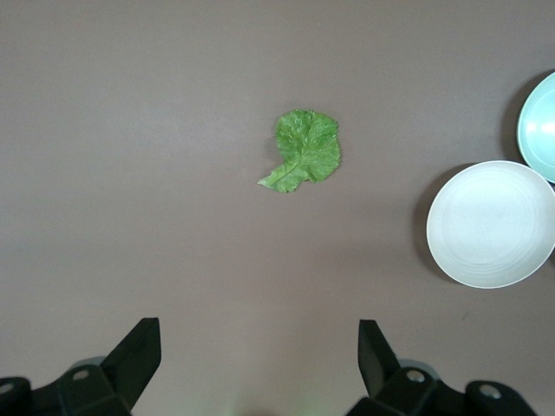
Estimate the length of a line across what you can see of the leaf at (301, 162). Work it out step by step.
Real size: about 14.1 cm
Edge pixels: (292, 190), (318, 113)
Size in pixels = sqrt((318 - 292)^2 + (190 - 113)^2) = 81 px
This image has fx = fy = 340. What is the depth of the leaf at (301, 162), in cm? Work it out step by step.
Distance from the camera = focal length * real size / size in pixels = 340 * 14.1 / 81 = 59.2 cm
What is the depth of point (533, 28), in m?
0.550
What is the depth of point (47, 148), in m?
0.625
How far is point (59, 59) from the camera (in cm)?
59.9
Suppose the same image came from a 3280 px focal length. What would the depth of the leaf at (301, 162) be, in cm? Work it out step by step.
Distance from the camera = focal length * real size / size in pixels = 3280 * 14.1 / 81 = 571.0 cm
